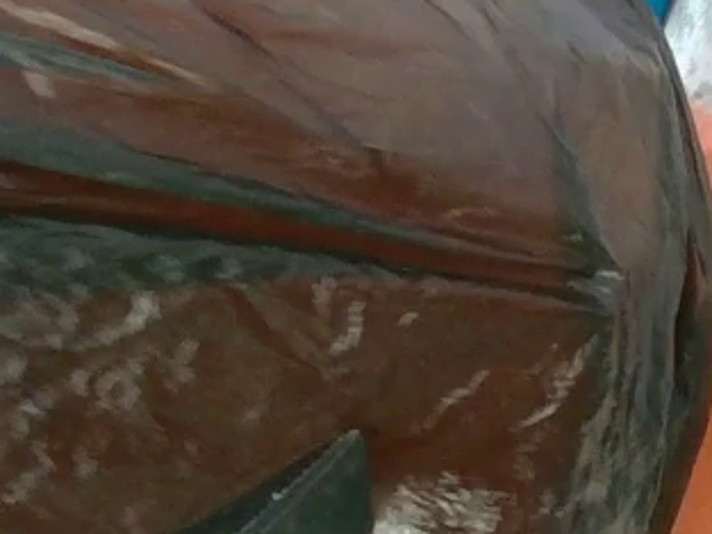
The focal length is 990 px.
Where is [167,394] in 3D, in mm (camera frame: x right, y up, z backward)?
(-25, -18, -145)

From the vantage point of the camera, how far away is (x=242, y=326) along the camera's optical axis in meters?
0.145

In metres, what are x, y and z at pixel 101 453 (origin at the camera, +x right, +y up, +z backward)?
(-0.034, -0.026, -0.145)

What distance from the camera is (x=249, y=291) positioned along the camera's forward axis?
144 millimetres

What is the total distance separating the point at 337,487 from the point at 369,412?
2.3cm

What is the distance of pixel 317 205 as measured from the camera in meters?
0.145

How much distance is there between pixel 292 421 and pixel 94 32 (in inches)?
2.37

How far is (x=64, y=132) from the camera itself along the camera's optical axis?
139 mm

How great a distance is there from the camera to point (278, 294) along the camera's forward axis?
0.145 metres

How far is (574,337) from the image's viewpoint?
153 mm

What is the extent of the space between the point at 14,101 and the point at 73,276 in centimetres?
2.3

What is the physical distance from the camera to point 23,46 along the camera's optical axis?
143 mm

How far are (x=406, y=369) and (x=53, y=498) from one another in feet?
0.169

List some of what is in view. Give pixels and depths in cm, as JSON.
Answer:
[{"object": "draped bag", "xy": [171, 226], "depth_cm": 14.2}]

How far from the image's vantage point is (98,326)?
0.142 m
